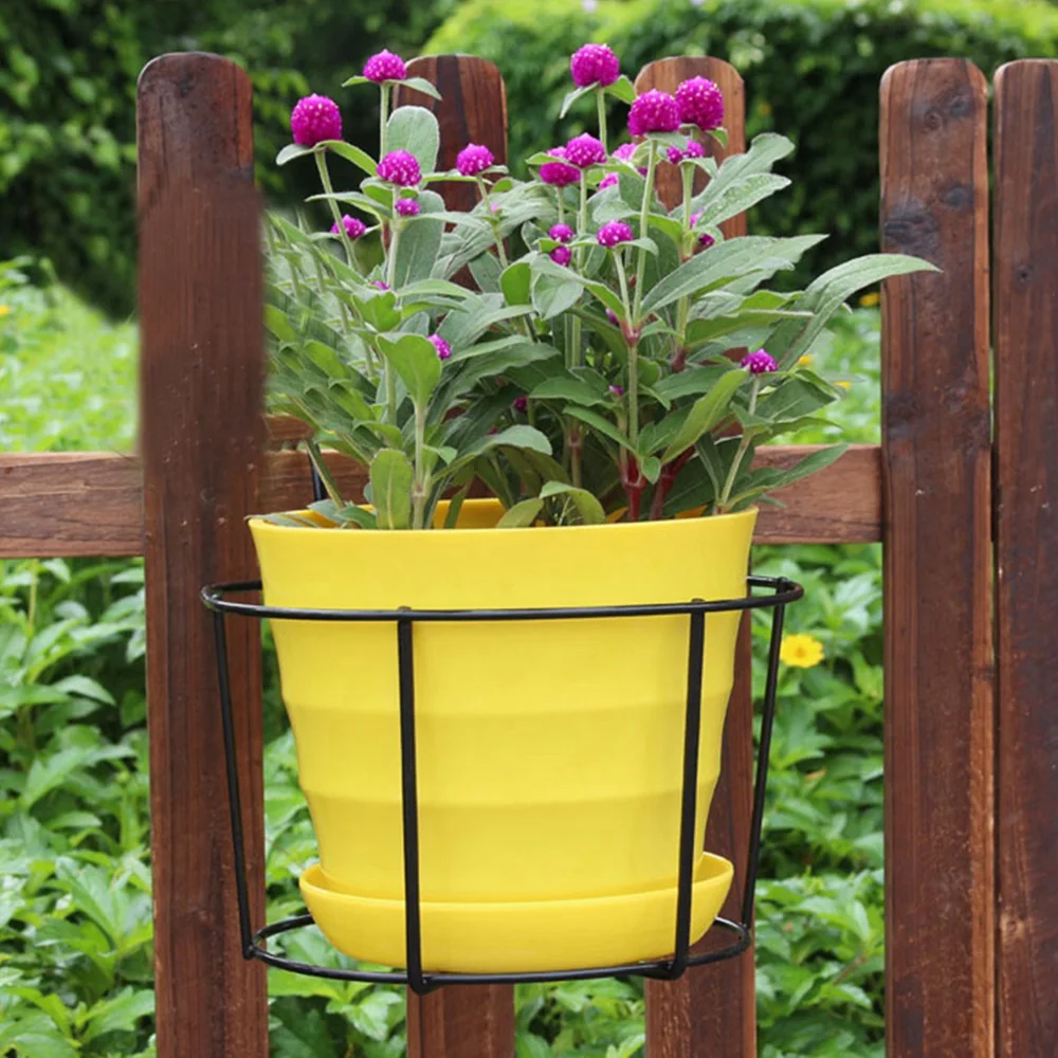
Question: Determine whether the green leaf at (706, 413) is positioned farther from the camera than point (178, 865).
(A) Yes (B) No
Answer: (B) No

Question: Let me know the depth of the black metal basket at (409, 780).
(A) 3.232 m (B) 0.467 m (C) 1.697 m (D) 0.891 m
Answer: (D) 0.891 m

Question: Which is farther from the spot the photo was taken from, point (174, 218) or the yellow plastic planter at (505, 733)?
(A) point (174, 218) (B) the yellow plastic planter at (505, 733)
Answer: (A) point (174, 218)

